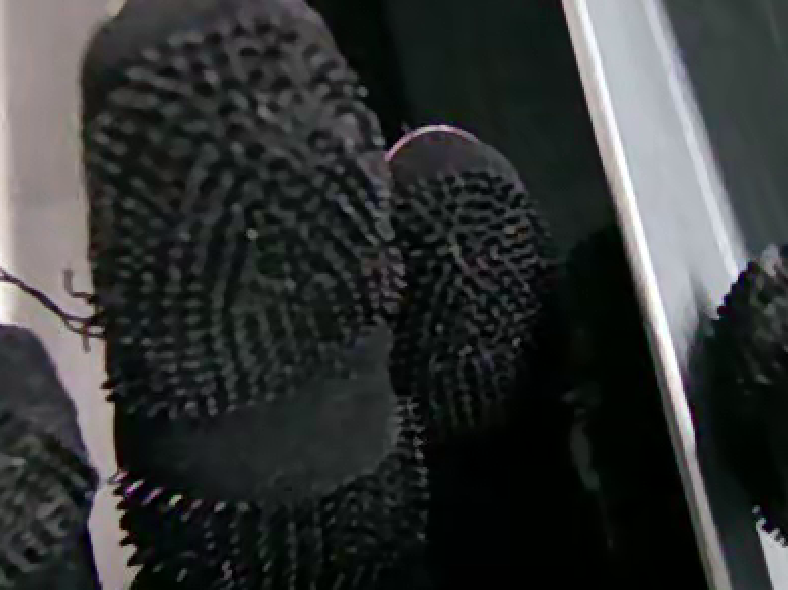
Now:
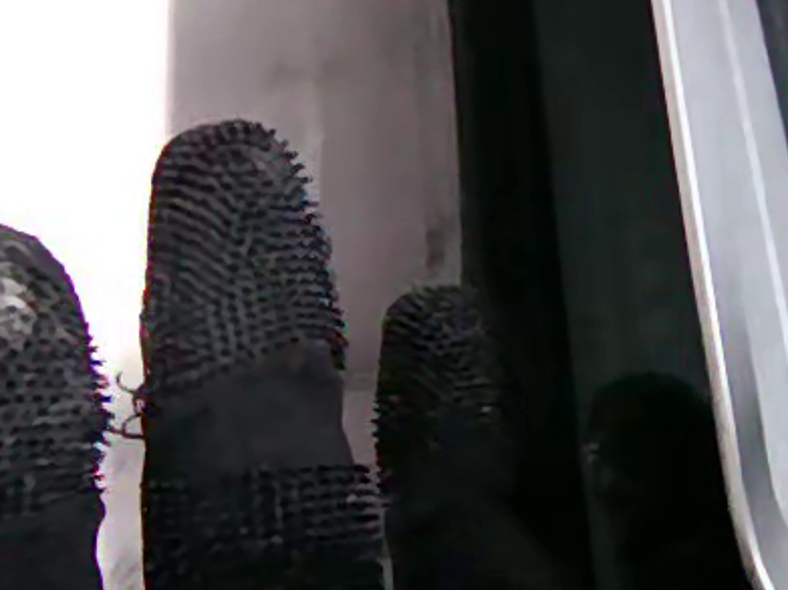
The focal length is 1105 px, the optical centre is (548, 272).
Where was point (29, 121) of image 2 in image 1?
out of view
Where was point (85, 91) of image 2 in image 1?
out of view
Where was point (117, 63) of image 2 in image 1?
out of view
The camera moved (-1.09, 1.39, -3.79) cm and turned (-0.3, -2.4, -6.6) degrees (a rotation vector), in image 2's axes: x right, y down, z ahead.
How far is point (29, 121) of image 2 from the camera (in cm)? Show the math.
In image 1: out of view, so can't triangulate
Depth by eye ~ 17.6 cm
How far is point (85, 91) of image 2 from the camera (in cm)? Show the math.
In image 1: out of view, so can't triangulate
Depth by eye ~ 18.6 cm
